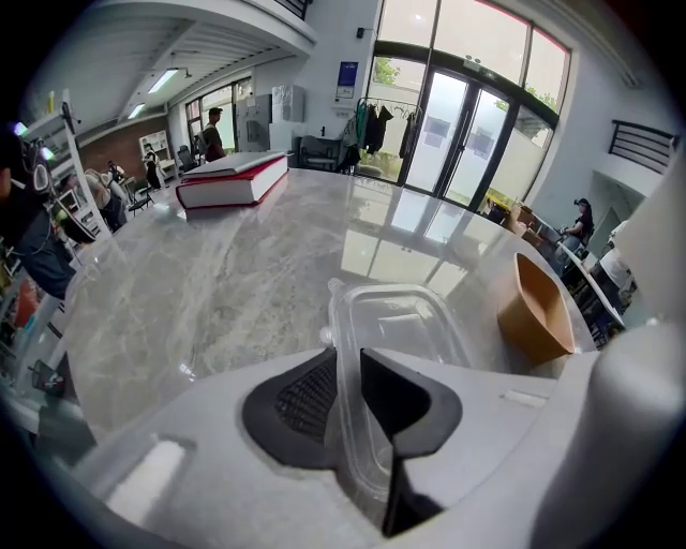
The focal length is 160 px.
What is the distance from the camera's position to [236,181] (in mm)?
216

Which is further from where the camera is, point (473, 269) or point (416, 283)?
point (473, 269)

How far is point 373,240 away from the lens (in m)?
0.230

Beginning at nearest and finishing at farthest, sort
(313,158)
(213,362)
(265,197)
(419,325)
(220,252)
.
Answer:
(213,362), (419,325), (220,252), (265,197), (313,158)

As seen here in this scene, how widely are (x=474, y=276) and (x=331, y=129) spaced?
3.335m

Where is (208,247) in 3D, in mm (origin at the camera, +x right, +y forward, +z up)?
(-181, 173, 30)

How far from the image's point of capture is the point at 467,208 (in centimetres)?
276.7

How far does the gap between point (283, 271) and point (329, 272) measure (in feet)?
0.163

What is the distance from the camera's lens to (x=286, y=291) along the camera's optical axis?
0.150 m

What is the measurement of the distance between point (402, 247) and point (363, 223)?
0.075 m

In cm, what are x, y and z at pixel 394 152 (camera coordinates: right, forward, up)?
(90.1, 255.9, 218.9)

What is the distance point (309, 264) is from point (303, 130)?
348.0 cm

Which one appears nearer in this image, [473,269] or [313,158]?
[473,269]

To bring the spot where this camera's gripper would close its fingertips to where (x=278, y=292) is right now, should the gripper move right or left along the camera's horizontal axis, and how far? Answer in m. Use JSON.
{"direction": "left", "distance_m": 0.074}

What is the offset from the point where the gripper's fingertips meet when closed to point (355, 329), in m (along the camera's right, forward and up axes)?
(0.000, 0.027, 0.001)

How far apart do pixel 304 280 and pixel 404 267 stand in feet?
0.406

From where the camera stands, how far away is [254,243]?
0.620 feet

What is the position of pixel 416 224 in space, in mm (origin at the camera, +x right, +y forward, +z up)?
(134, 291, 88)

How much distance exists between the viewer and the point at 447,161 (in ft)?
7.824

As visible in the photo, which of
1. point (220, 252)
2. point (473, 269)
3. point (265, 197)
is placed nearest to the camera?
point (220, 252)

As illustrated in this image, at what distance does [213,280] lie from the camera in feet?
0.467

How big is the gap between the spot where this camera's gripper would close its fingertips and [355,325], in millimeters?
30

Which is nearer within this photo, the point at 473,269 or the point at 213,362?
the point at 213,362

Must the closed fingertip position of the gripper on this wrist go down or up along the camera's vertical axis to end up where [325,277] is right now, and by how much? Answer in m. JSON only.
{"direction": "up", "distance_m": 0.046}

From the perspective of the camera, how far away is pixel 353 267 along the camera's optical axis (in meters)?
0.186

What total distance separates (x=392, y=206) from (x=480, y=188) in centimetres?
358.8

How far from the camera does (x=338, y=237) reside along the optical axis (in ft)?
0.730
